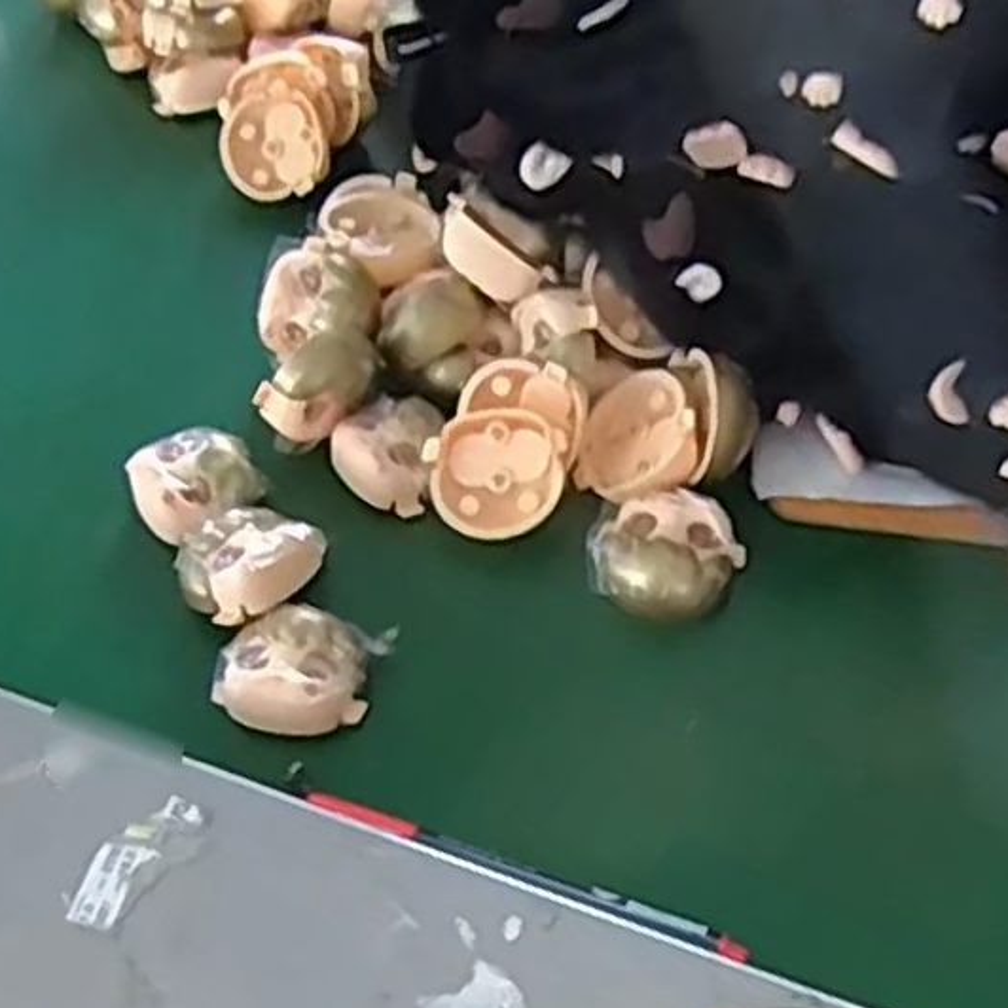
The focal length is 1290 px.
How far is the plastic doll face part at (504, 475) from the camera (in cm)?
47.5
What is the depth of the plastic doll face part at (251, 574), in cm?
45.9
